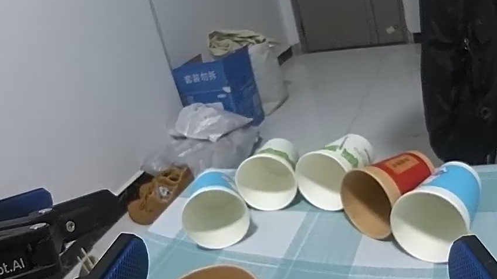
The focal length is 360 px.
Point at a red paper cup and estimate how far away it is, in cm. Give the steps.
Location: (364, 191)
Edges: (354, 224), (403, 152)
Span in pixels = √((403 − 354)² + (224 − 152)²) = 87 px
Real span ≈ 8.9 cm
Depth = focal length × real span ÷ span in pixels = 360 × 8.9 ÷ 87 = 36.8 cm
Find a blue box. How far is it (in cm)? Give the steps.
Location: (223, 81)
Edges: (183, 104), (256, 84)
Span in pixels = √((256 − 183)² + (104 − 84)²) = 76 px
Real span ≈ 34.6 cm
Depth = focal length × real span ÷ span in pixels = 360 × 34.6 ÷ 76 = 163.9 cm
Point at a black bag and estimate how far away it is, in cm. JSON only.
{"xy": [465, 14], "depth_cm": 49.4}
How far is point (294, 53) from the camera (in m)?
2.818
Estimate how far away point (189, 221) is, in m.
0.359
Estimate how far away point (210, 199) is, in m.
0.361
